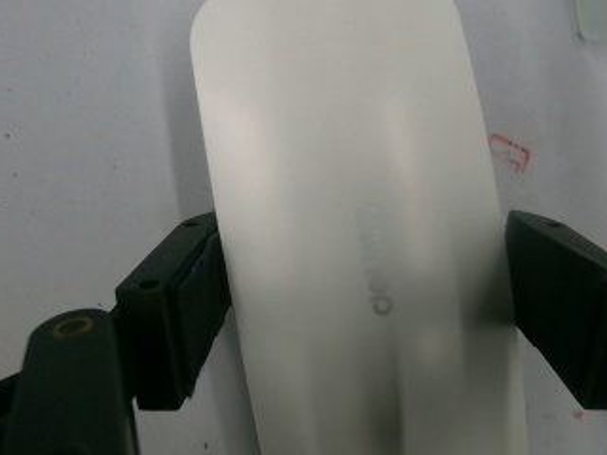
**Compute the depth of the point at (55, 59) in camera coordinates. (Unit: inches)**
Approximately 4.4 in

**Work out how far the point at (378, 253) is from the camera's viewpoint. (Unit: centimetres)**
Approximately 9.8 cm

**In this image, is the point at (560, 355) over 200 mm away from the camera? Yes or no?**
No

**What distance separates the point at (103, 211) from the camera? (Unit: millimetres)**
Approximately 113 mm

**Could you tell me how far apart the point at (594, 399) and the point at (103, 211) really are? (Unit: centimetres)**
Approximately 11.8 cm

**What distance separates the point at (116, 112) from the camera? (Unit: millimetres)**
Approximately 112 mm

